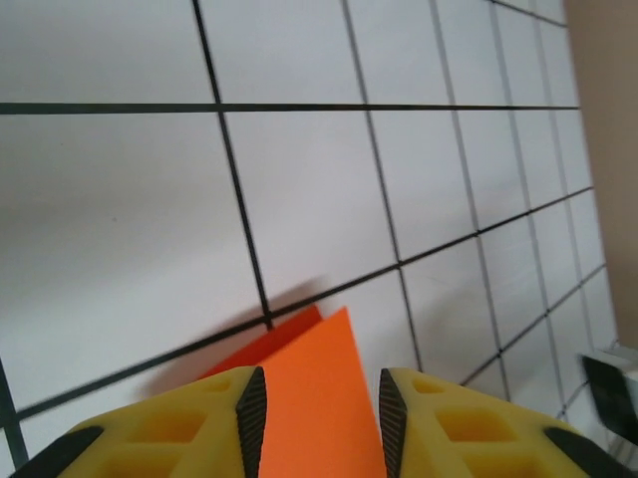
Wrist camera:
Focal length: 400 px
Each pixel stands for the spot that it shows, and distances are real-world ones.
If I drew a straight line from the spot at [92, 239] to the spot at [553, 283], how long would it be?

16.3 in

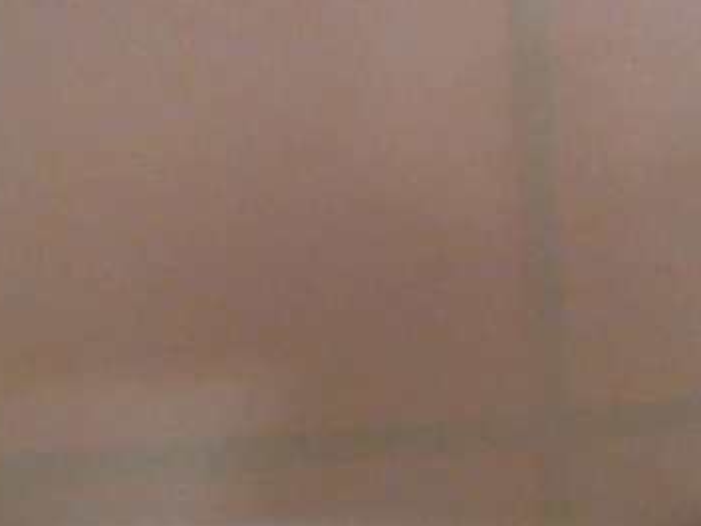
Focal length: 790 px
If I drew a straight line from the spot at [531, 145] to the spot at [44, 352], how long would it be?

2.3 in

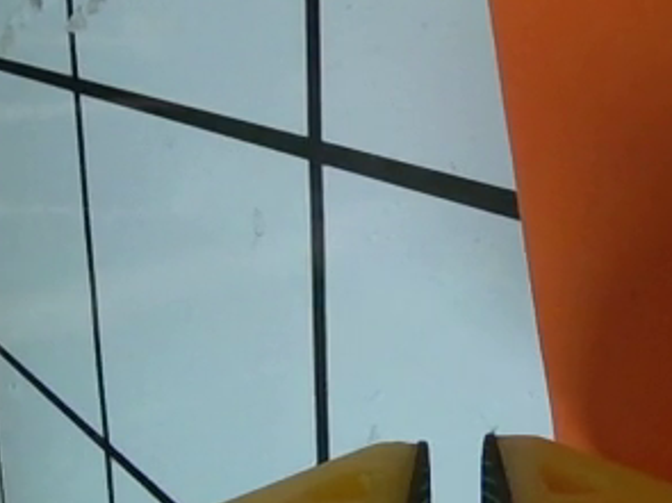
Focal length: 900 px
If I drew a straight line from the spot at [390, 419] to the spot at [279, 99], how long would it be?

2.3 in

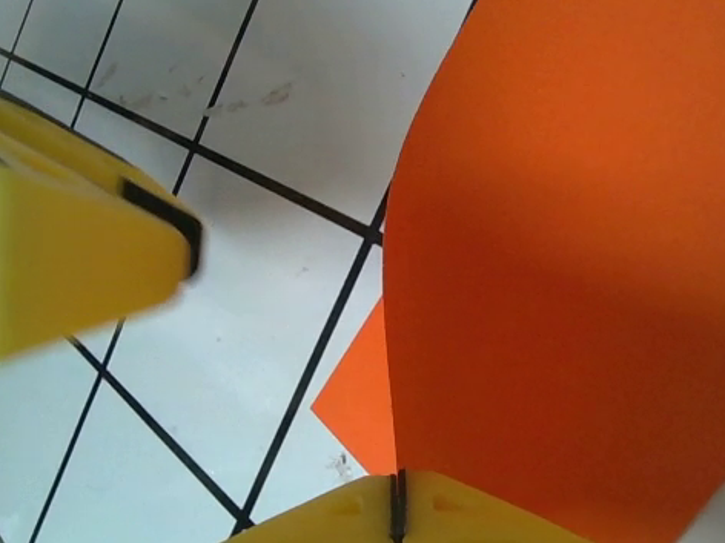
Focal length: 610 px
If I drew a straight line from the spot at [446, 298] to the spot at [228, 460], how long would it be?

3.8 in

